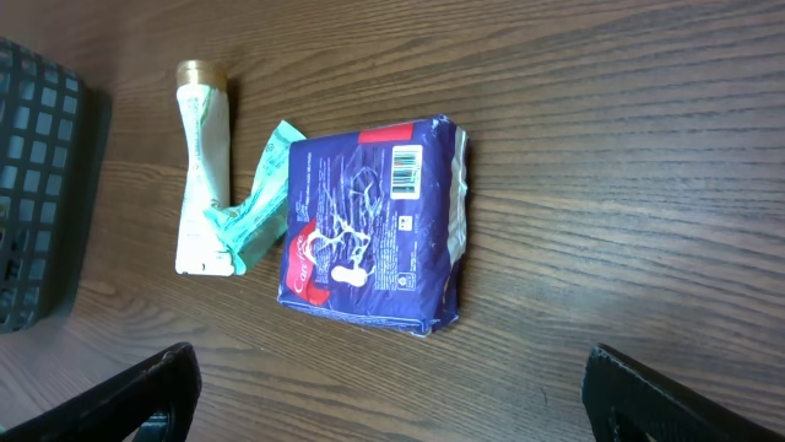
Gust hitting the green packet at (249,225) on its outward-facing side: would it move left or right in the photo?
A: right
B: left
A

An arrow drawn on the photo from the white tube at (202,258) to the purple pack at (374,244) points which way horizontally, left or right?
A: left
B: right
B

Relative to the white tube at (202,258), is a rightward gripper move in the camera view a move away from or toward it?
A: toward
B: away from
B

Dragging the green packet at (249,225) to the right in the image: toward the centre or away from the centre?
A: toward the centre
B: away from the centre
A

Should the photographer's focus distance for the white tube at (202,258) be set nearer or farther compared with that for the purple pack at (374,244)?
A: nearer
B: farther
B

